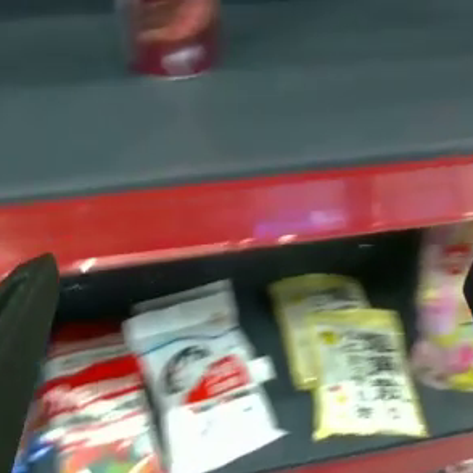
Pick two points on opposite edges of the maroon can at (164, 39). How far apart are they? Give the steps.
True size ≈ 6.5 cm
Edge pixels: (127, 39), (216, 39)
Size in pixels = 216 − 127 = 89 px
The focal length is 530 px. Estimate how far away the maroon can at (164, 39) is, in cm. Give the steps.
Depth = focal length × true size ÷ size in pixels = 530 × 6.5 ÷ 89 = 38.7 cm
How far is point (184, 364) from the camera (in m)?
0.653
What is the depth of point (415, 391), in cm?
68.7
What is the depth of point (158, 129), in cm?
34.1
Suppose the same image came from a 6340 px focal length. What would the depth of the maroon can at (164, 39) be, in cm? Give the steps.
Depth = focal length × true size ÷ size in pixels = 6340 × 6.5 ÷ 89 = 463.0 cm
